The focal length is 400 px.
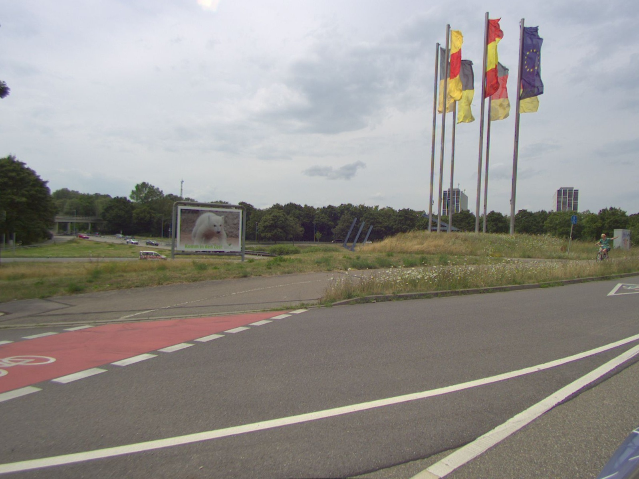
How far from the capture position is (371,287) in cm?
1063

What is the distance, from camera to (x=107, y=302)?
9.74 m

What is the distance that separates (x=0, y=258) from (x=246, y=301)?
70103mm

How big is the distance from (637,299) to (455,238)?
21002mm

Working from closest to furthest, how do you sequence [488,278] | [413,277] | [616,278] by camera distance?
[413,277], [488,278], [616,278]

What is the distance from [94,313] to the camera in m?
8.72

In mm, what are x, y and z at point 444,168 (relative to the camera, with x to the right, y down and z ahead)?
(11548, -6343, 36335)

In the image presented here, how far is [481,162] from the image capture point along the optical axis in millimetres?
34043

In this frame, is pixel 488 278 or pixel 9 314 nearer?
pixel 9 314

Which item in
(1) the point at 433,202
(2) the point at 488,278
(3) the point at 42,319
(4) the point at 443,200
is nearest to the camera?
(3) the point at 42,319

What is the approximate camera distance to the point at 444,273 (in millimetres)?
12278

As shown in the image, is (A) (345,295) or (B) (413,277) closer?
(A) (345,295)

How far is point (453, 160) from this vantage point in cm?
4199

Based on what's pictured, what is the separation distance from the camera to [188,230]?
46.7 meters

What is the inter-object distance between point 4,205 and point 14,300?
4891 cm

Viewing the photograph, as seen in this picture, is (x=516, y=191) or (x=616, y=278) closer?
(x=616, y=278)

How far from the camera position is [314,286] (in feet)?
40.3

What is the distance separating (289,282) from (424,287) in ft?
13.7

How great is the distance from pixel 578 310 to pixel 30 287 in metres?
14.2

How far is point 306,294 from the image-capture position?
36.2 ft

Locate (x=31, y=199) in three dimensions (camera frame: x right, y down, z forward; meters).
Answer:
(-37.41, -5.05, 52.29)

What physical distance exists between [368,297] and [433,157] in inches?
1291

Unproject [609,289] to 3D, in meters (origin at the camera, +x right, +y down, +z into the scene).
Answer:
(9.03, 1.49, 12.19)
